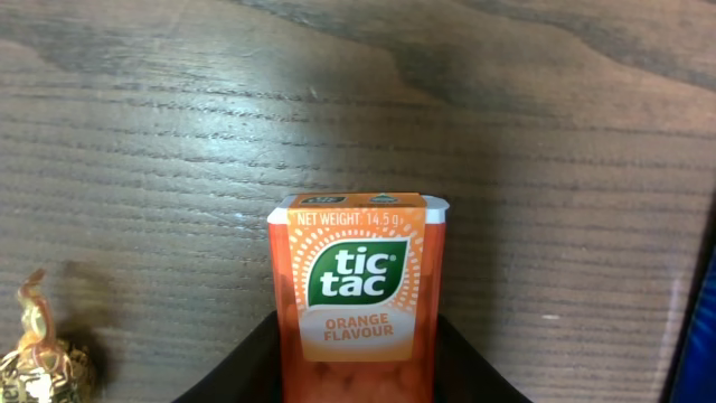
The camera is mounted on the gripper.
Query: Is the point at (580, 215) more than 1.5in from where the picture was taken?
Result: Yes
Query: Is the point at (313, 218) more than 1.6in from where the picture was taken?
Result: Yes
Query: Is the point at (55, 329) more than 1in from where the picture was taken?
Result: Yes
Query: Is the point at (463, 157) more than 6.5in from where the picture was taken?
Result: No
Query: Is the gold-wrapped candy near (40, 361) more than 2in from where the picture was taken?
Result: Yes
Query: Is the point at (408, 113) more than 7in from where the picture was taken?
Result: No
